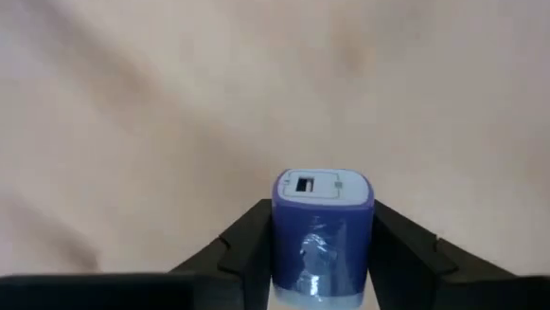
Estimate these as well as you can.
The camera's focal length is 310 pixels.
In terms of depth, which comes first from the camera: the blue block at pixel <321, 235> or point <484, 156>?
The blue block at pixel <321, 235>.
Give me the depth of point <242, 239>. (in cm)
7.4 centimetres.
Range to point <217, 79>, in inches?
5.9 inches.
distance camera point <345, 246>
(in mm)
82 millimetres.
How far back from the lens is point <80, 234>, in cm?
15.9 centimetres.
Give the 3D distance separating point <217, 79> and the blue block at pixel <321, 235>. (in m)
0.098 metres.
